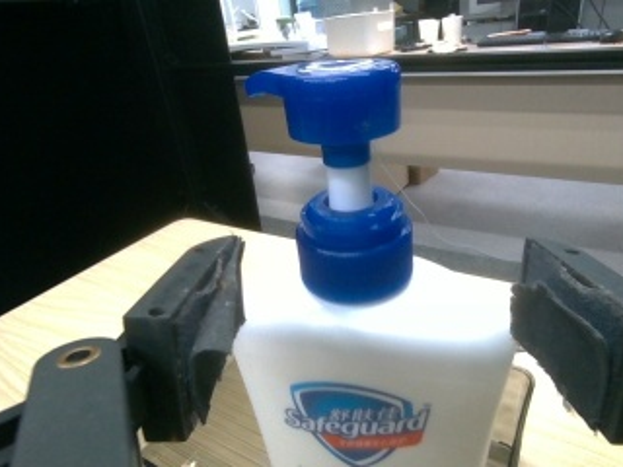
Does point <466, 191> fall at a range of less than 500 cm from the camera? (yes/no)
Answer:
yes
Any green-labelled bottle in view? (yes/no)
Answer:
no
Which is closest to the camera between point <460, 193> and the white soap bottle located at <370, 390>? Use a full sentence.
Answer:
Weighing point <460, 193> against the white soap bottle located at <370, 390> for camera distance, the nearer is the white soap bottle located at <370, 390>.
